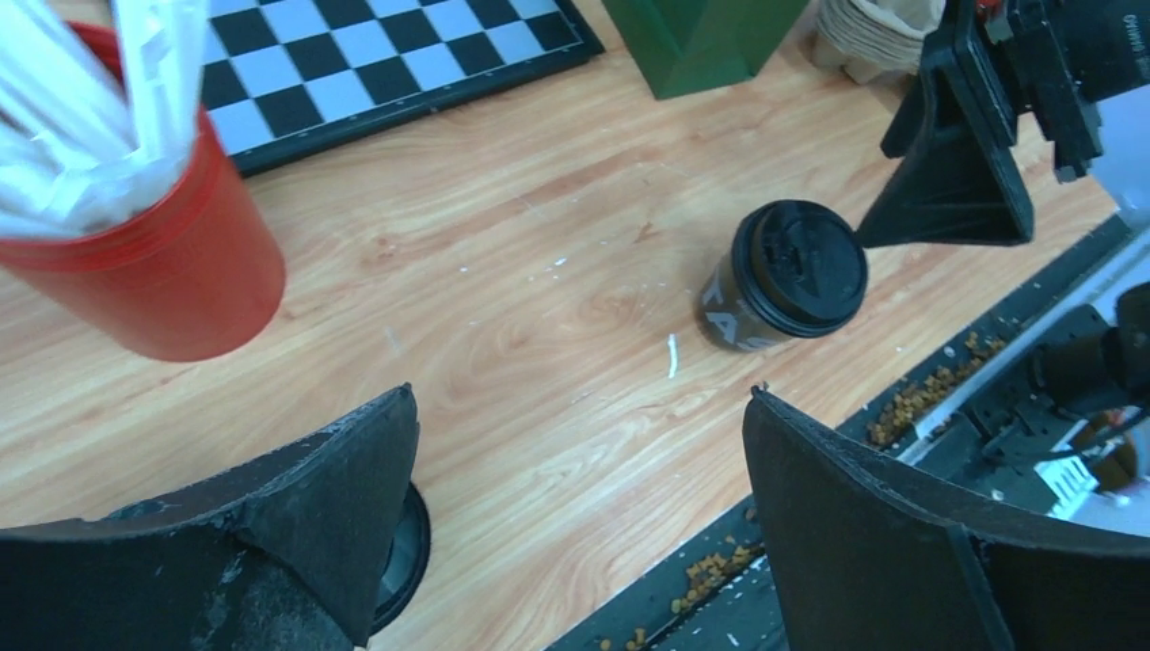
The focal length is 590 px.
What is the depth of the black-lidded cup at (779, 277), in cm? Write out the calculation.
True size ≈ 8.3 cm
Edges: (765, 205), (792, 338)
Size in the image = √((792 - 765)² + (338 - 205)²) = 136 px
Distance = focal length · true size / size in the image = 590 · 8.3 / 136 = 36.0 cm
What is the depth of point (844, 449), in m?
0.102
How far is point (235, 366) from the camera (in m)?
0.355
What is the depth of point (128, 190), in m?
0.193
